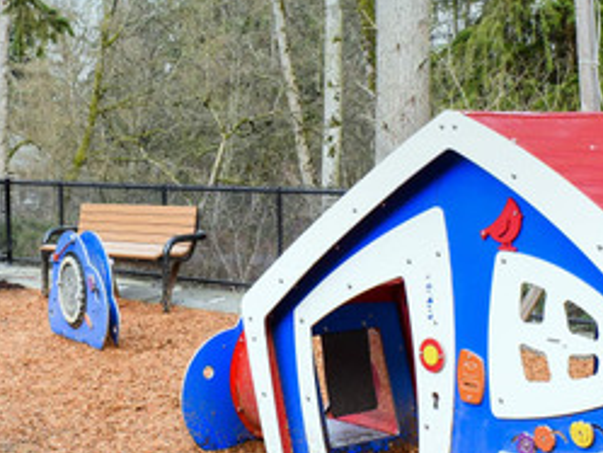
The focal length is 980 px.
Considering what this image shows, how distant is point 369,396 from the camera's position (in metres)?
5.35

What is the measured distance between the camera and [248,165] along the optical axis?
2119 cm

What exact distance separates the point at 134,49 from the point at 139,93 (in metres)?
2.07

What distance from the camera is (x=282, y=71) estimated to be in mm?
19796

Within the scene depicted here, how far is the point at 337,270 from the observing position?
434cm

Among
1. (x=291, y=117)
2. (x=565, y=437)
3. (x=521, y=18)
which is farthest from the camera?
(x=291, y=117)

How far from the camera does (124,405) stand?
6123 mm

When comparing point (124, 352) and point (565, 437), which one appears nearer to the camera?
point (565, 437)

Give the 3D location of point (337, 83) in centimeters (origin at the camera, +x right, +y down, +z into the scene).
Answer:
(55, -225, 1533)

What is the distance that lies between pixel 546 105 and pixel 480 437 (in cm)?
882

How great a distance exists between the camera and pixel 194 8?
22.2 meters

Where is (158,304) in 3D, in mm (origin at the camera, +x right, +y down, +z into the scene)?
(-1444, 774, 9775)

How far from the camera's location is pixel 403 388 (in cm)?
531

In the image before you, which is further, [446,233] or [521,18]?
[521,18]

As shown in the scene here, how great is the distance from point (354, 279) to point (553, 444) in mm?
1051

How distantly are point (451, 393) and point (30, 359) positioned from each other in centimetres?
434

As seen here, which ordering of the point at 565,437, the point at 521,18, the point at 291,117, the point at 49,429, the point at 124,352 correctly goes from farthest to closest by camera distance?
the point at 291,117 > the point at 521,18 > the point at 124,352 > the point at 49,429 > the point at 565,437

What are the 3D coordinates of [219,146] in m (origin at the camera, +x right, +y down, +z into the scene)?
(-1.76, -1.69, 20.49)

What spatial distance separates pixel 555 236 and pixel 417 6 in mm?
3629

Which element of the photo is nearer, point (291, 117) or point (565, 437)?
point (565, 437)

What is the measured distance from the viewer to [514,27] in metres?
12.3

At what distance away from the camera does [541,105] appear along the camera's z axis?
12548 millimetres

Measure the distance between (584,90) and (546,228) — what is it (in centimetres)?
257
